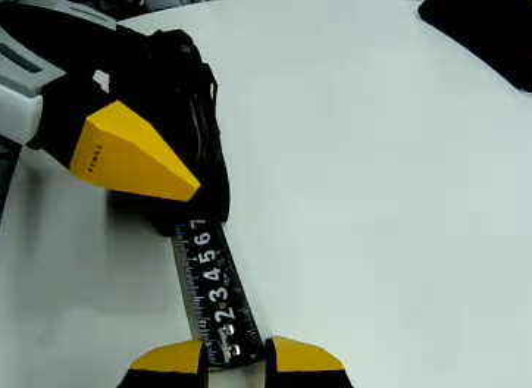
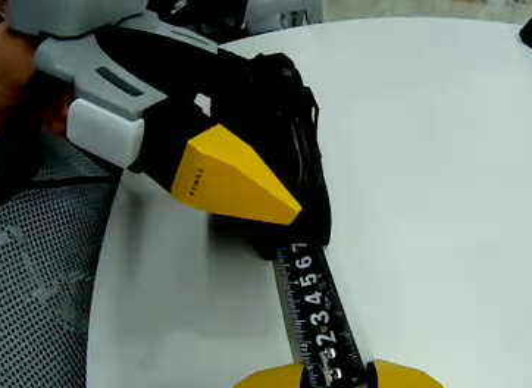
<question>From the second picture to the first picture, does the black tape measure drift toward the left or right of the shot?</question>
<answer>left</answer>
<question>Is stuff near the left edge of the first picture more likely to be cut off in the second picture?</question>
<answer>no</answer>
